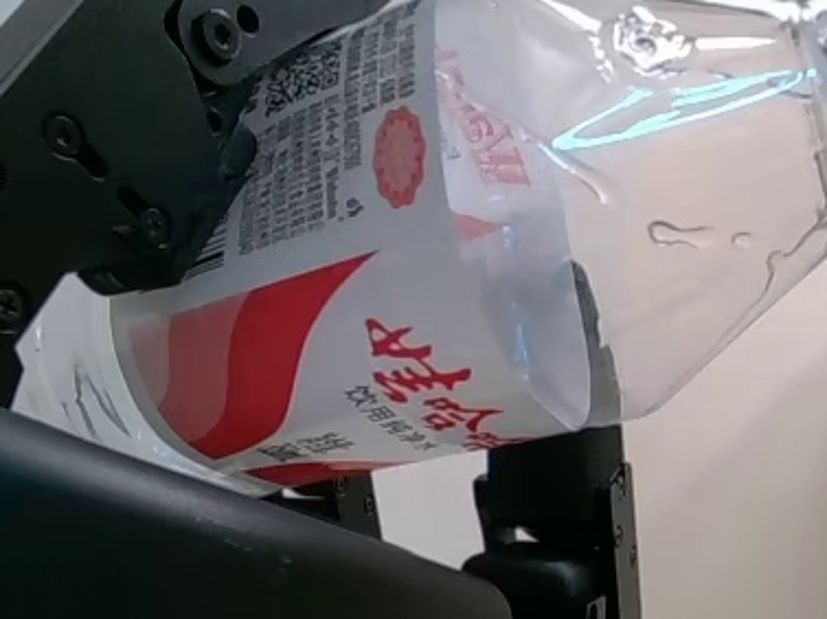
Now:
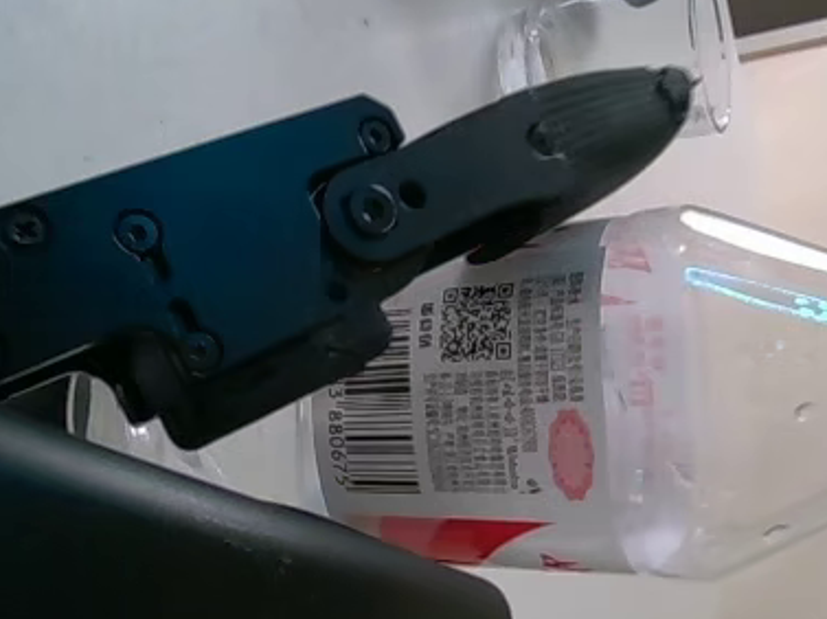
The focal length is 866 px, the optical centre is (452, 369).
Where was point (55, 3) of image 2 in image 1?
out of view
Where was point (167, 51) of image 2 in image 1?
out of view
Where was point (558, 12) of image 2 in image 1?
out of view
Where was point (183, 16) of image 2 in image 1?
out of view
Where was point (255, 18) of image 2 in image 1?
out of view
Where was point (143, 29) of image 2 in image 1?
out of view
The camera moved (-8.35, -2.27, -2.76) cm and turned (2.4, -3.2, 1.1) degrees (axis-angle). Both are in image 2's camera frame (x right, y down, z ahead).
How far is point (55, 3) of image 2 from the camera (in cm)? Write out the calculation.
In image 1: out of view, so can't triangulate
Depth ≈ 17.6 cm
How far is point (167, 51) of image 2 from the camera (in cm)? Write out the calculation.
In image 1: out of view, so can't triangulate
Depth ≈ 20.4 cm
